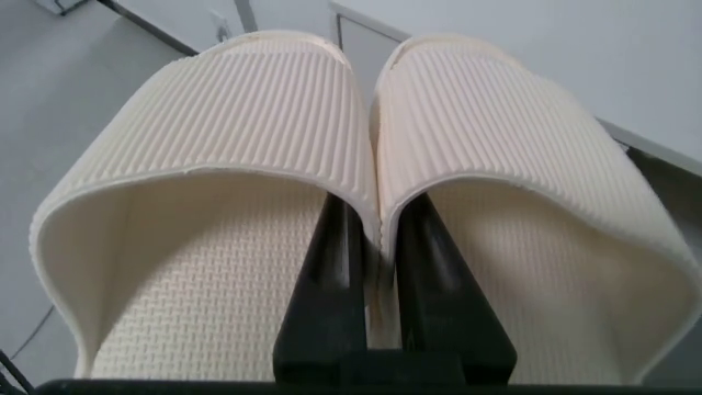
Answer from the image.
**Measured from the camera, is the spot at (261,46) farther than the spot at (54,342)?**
no

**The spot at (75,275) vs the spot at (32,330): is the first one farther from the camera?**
no

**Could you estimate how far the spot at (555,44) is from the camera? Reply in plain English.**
The distance between the lens and the spot at (555,44) is 0.295 metres.

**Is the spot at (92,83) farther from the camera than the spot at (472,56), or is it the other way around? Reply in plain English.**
Between the spot at (92,83) and the spot at (472,56), the more distant from the lens is the spot at (92,83).

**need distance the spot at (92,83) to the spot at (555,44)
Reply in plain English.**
Measured in 3D, the distance from the spot at (92,83) to the spot at (555,44) is 1.803 metres.

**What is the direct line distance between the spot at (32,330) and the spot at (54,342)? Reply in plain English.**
Measured in 3D, the distance from the spot at (32,330) to the spot at (54,342) is 0.097 metres.

